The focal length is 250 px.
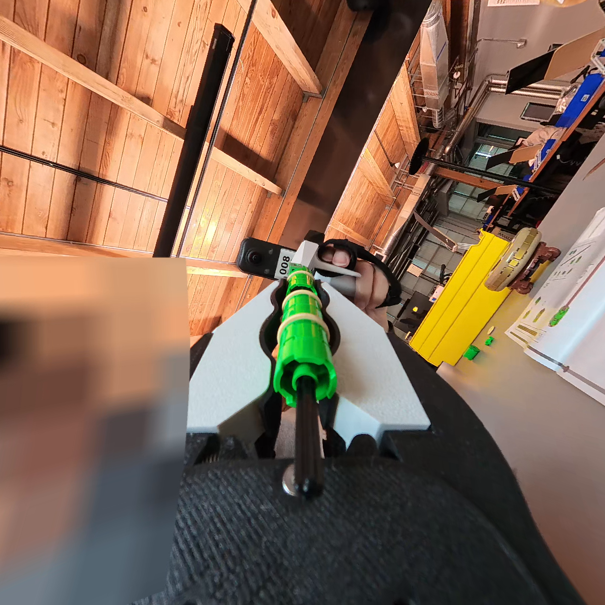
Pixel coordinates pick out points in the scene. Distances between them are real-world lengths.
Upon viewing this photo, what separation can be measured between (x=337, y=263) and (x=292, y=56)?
135.90 inches

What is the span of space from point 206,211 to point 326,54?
7.915 ft

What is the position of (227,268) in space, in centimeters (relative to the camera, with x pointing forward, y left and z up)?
(346.5, 103.0, 46.2)

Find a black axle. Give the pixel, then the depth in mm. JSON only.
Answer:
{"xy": [306, 435], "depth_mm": 55}

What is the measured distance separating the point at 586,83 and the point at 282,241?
3043mm

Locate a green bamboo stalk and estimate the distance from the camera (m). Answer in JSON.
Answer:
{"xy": [302, 331], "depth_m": 0.077}

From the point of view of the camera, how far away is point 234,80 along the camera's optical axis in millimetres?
2521

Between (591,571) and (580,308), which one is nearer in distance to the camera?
(591,571)

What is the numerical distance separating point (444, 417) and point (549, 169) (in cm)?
394.5

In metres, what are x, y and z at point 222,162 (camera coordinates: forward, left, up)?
(2.612, 0.822, 1.438)

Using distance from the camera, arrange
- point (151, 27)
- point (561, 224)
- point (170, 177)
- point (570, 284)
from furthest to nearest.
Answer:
point (170, 177), point (151, 27), point (561, 224), point (570, 284)

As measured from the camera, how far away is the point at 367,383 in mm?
74

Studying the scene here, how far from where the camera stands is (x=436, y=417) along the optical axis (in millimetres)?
65

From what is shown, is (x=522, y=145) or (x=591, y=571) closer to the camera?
(x=591, y=571)

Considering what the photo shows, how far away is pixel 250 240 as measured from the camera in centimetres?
30.9

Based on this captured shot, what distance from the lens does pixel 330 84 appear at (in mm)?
3079

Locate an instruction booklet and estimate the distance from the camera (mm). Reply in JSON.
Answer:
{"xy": [572, 294], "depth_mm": 195}

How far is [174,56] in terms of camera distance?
2.074 meters

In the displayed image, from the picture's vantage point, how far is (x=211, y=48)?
1.939m

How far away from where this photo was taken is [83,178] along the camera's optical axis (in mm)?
2015
